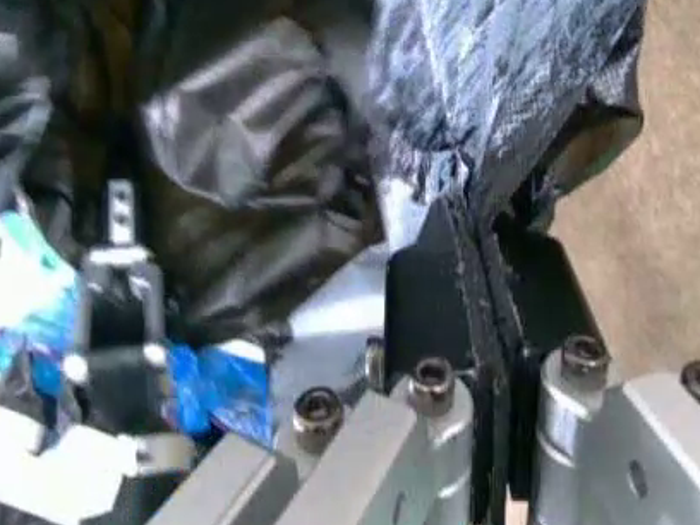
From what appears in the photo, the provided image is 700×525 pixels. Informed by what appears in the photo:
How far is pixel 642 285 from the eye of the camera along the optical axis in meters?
0.481

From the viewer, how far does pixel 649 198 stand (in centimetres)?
47.1

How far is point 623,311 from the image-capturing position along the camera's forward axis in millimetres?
496

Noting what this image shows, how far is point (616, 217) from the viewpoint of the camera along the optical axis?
1.634 feet
